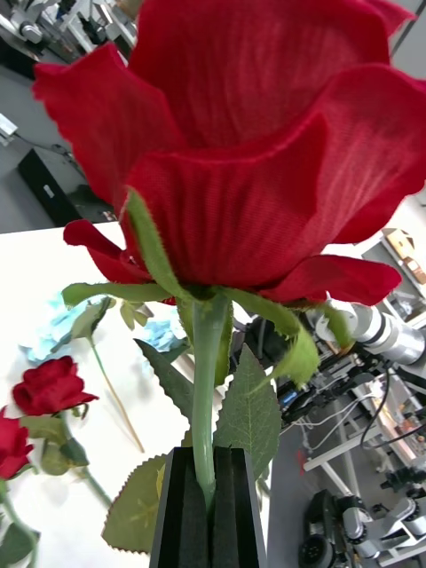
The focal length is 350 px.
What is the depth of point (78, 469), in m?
0.432
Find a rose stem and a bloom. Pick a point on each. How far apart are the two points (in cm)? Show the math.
Rose stem: at (120, 405), depth ~ 55.7 cm
Bloom: at (55, 385), depth ~ 40.8 cm
Offset in the image plane ~ 8.4 cm
Depth offset = 55.7 - 40.8 = 14.9 cm
Total distance = sqrt(offset in the image plane**2 + depth offset**2) = sqrt(8.4**2 + 14.9**2) = 17.1 cm
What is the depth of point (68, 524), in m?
0.383
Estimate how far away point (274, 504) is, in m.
2.123
